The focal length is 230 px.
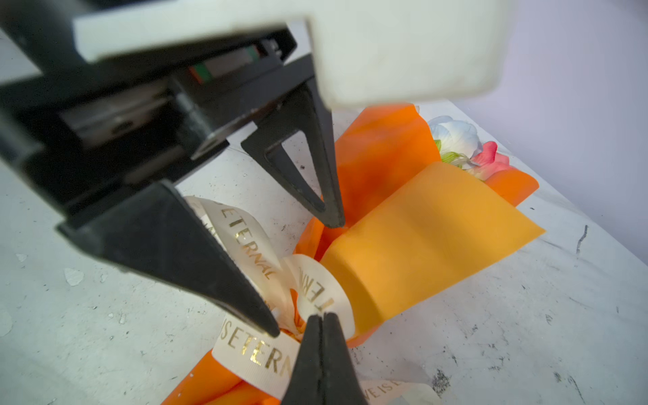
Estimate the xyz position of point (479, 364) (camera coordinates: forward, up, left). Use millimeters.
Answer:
(230, -159, -161)

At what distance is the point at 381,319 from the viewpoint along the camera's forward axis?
0.136 meters

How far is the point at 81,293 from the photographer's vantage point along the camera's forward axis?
19.0cm

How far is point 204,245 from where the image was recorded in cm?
7.0

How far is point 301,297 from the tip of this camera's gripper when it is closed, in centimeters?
2.2

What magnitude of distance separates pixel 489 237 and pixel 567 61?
15.29 inches

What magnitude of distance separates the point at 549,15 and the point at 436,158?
11.28 inches

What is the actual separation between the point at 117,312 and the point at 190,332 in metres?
0.062

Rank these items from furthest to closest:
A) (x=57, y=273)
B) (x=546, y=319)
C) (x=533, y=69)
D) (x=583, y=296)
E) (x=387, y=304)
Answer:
(x=533, y=69), (x=583, y=296), (x=546, y=319), (x=57, y=273), (x=387, y=304)

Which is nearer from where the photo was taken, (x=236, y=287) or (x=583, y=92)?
(x=236, y=287)

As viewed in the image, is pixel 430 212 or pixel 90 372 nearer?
pixel 430 212

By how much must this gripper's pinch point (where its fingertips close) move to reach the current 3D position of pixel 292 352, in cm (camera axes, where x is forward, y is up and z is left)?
(2.7, -2.8, 1.3)

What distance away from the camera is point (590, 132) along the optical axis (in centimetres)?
34.3

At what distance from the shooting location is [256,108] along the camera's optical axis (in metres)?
0.083

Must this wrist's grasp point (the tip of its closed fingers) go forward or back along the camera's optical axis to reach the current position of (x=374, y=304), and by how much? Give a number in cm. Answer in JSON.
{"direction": "forward", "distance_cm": 4.4}

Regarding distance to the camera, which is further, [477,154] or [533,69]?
[533,69]

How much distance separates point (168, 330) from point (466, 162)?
1.197 feet

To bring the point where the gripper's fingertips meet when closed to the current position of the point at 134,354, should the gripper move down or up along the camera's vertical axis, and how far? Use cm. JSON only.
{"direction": "down", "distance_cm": 6.7}

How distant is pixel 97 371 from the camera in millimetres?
171

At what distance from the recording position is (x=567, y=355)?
254mm

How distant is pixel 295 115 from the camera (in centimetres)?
11.5

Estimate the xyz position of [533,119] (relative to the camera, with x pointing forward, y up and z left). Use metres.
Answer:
(0.383, 0.120, -0.360)

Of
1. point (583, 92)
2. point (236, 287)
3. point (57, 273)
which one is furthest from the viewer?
point (583, 92)

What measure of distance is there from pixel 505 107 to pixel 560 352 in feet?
1.147

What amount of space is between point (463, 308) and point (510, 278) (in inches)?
3.41

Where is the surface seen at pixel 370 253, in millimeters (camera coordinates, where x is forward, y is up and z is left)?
(149, -35, -33)

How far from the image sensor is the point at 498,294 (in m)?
0.272
